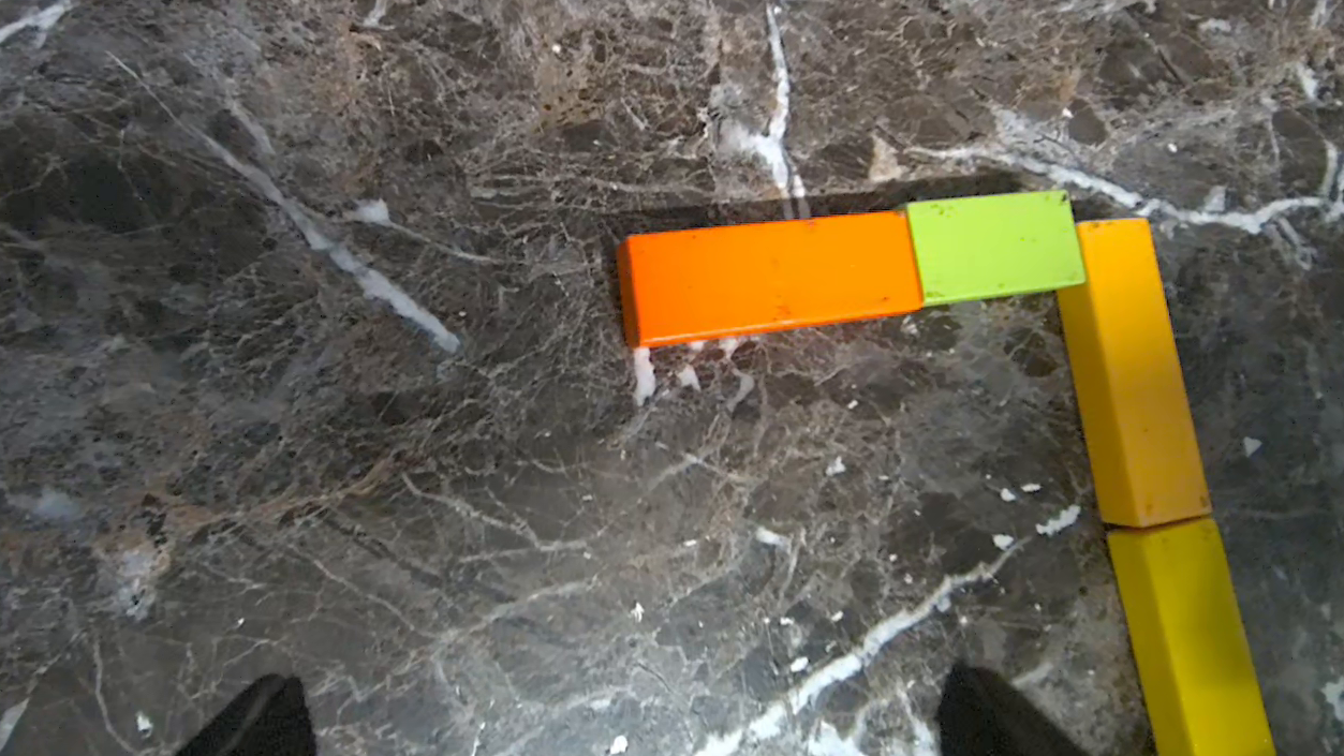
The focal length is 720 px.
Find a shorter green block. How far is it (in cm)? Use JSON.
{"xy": [992, 247], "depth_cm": 22.4}
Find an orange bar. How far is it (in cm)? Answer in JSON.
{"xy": [713, 282], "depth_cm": 20.2}
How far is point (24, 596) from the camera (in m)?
0.166
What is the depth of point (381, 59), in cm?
20.6
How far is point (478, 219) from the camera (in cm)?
20.5
